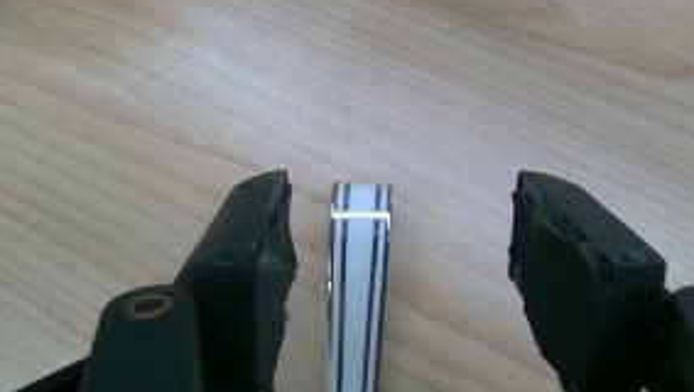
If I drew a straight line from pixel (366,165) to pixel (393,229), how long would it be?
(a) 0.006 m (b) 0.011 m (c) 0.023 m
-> (c) 0.023 m
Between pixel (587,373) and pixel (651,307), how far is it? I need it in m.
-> 0.013 m
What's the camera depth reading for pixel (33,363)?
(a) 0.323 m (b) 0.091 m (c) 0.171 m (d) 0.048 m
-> (c) 0.171 m
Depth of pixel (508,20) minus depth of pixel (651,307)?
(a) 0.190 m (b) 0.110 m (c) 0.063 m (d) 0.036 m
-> (b) 0.110 m
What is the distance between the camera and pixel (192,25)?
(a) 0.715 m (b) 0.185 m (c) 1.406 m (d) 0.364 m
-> (b) 0.185 m
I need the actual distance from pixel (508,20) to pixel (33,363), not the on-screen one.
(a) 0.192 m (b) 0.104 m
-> (a) 0.192 m
